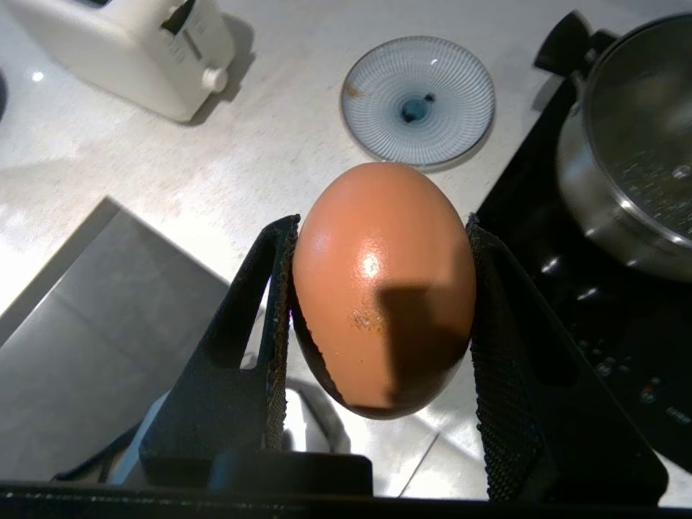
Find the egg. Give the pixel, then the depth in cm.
(385, 287), 9 cm
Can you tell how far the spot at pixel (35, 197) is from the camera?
58 cm.
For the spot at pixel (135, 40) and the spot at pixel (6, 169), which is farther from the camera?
The spot at pixel (6, 169).
